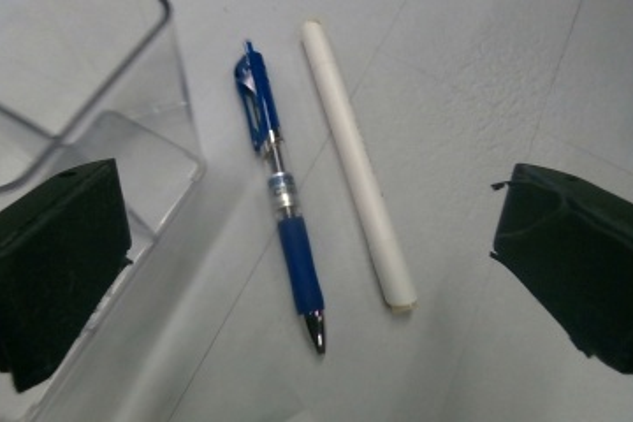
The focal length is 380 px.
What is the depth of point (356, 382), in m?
0.148
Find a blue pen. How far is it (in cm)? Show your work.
Pixel: (252, 78)
Endpoints: (244, 52), (321, 352)
Apparent span = sqrt((321 - 244)**2 + (352 - 52)**2) = 310 px
Physical span ~ 14.0 cm
Distance from the camera = focal length * physical span / apparent span = 380 * 14.0 / 310 = 17.2 cm
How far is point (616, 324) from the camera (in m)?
0.063
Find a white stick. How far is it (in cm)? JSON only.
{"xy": [400, 291], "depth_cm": 15.1}
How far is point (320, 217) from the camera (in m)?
0.169
